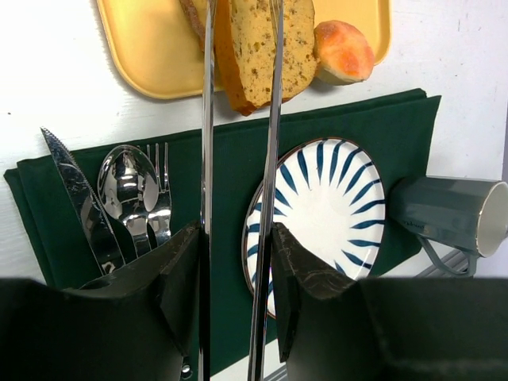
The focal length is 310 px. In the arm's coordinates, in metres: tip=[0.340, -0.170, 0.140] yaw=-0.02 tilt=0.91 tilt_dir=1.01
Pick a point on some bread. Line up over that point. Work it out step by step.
Bread: pixel (343, 51)
Where the gripper would land: (165, 198)
Offset right in the picture: about 0.153 m
Offset up in the picture: about 0.124 m
Picture right, in the arm's axes = (cos(yaw), sin(yaw)) = (cos(-0.02), sin(-0.02)) = (1.000, -0.020)
Picture up, in the arm's axes = (-sin(yaw), cos(yaw)) = (0.020, 1.000)
Move = offset right * picture right + offset up * picture up = 0.153 * (1.000, -0.020) + 0.124 * (0.020, 1.000) = (0.155, 0.121) m
Goal = tip + move = (0.340, -0.170) + (0.155, 0.121) = (0.495, -0.049) m
Distance to move = sqrt(0.155^2 + 0.121^2) = 0.197 m
Lined up before moving (within 0.02 m)? 0.197 >= 0.02, so no
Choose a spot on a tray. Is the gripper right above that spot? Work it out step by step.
Tray: pixel (154, 45)
Where the gripper would land: (165, 198)
Offset right in the picture: about -0.001 m
Offset up in the picture: about 0.113 m
Picture right, in the arm's axes = (cos(yaw), sin(yaw)) = (cos(-0.02), sin(-0.02)) = (1.000, -0.020)
Picture up, in the arm's axes = (-sin(yaw), cos(yaw)) = (0.020, 1.000)
Move = offset right * picture right + offset up * picture up = -0.001 * (1.000, -0.020) + 0.113 * (0.020, 1.000) = (0.001, 0.113) m
Goal = tip + move = (0.340, -0.170) + (0.001, 0.113) = (0.341, -0.057) m
Distance to move = sqrt(0.001^2 + 0.113^2) = 0.113 m
Lined up (within 0.02 m)? 0.113 >= 0.02, so no
